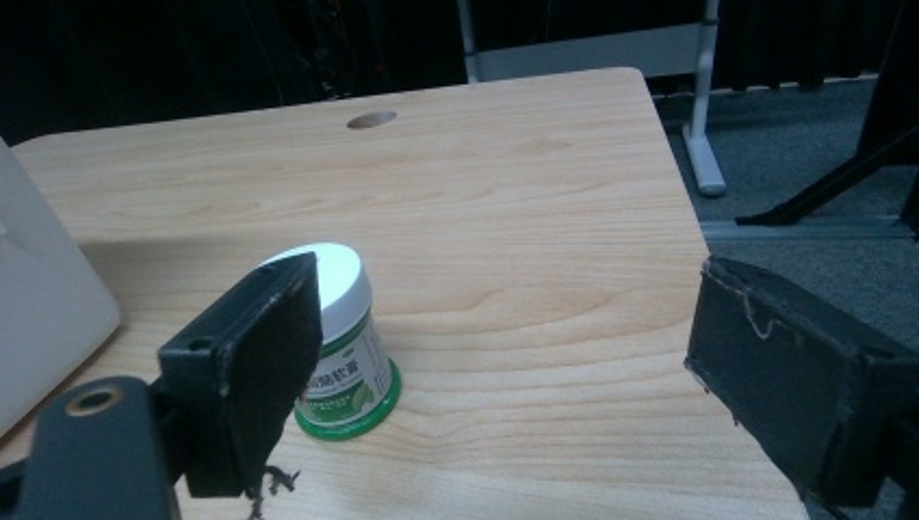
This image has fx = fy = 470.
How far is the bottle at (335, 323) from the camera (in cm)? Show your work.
Actual size: about 6.5 cm
Edge pixels: (322, 244), (354, 437)
Size in pixels = sqrt((354 - 322)^2 + (437 - 244)^2) = 196 px
Distance = focal length * actual size / size in pixels = 470 * 6.5 / 196 = 15.6 cm
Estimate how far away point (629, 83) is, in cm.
41.3
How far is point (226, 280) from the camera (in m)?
0.254
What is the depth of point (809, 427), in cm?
6.8
